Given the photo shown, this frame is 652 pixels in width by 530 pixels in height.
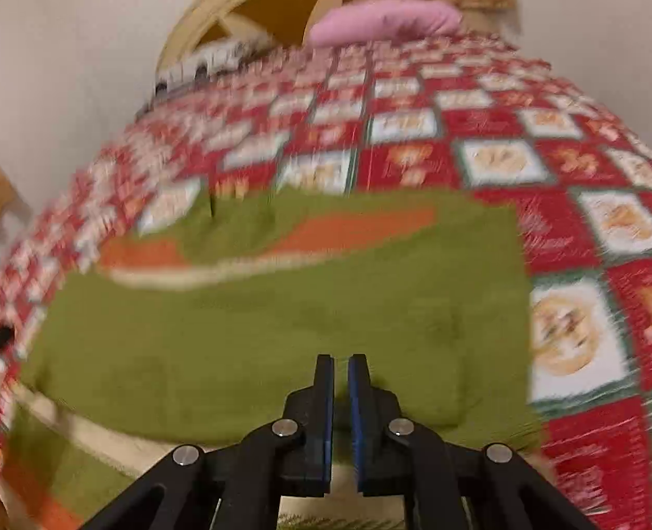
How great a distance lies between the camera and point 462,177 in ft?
0.797

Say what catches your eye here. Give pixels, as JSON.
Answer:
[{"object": "sweater", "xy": [282, 329]}]

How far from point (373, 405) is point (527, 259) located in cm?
14.7

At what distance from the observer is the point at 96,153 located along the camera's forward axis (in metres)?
1.709

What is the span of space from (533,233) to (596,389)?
0.374ft

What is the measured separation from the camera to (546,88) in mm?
377

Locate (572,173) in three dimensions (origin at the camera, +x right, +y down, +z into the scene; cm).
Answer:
(22.2, -8.8, 21.7)

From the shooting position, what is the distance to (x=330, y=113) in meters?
0.416

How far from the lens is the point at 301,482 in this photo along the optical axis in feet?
0.201

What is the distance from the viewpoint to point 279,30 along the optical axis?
124.0 centimetres

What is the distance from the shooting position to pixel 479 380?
12.6 cm

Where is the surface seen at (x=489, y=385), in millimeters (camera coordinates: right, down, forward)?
(74, 54, 123)

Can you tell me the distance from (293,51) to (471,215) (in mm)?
1312

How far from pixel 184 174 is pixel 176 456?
0.426m

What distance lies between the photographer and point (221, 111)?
62.3 centimetres

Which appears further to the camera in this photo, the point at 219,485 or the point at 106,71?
the point at 106,71

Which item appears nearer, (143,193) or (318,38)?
(143,193)

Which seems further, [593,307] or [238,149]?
[238,149]
